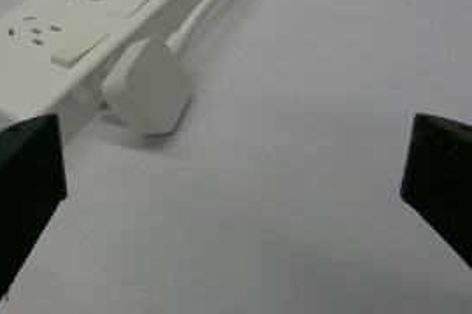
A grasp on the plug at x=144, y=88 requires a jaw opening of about 3.7 cm.
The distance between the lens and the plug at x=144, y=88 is 16.2 cm.
